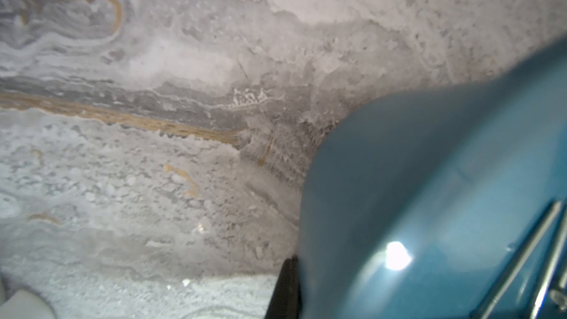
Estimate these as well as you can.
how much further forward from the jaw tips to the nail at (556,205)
Still 18 mm.
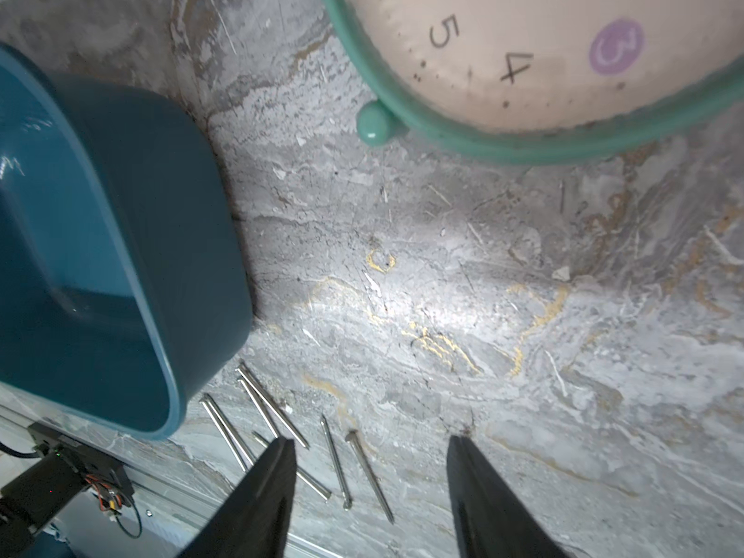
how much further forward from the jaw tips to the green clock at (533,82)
Still 32 mm.
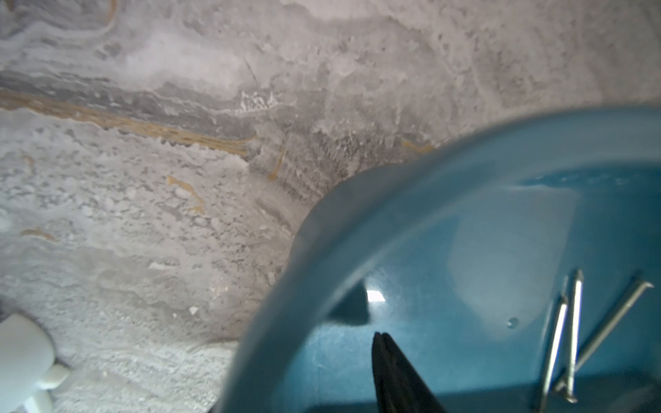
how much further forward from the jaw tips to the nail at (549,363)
Still 12 mm.
